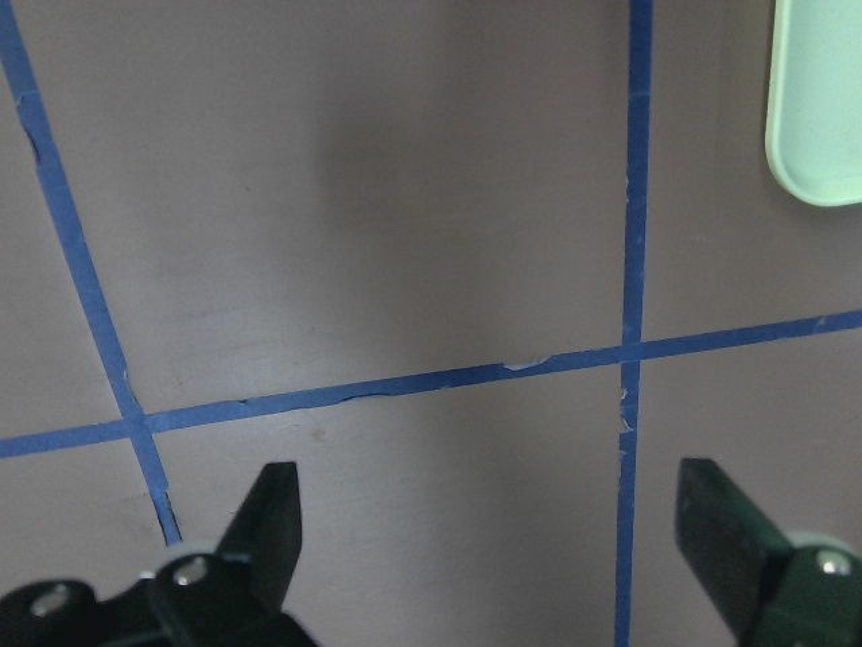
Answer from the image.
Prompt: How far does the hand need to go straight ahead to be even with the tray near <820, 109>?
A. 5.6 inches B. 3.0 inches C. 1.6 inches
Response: A. 5.6 inches

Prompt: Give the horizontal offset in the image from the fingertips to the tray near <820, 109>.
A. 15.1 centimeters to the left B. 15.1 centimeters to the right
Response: B. 15.1 centimeters to the right

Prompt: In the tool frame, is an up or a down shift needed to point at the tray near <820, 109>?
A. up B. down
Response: A. up

